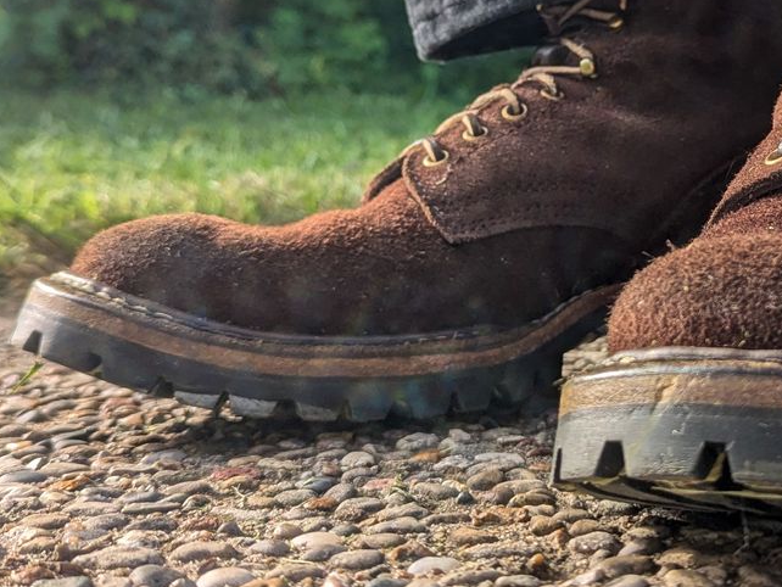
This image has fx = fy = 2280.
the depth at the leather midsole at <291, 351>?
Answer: 62.4 cm
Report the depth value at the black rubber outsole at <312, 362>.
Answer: 62.5 cm
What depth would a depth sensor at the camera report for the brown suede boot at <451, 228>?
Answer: 63.8 cm
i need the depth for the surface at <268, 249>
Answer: 63.4 cm
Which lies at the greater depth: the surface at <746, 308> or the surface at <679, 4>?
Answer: the surface at <679, 4>
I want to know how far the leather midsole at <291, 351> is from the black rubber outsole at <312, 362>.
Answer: 0.6 cm
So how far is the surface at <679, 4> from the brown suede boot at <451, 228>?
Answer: 9.6 cm
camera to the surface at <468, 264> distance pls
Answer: 63.7 cm
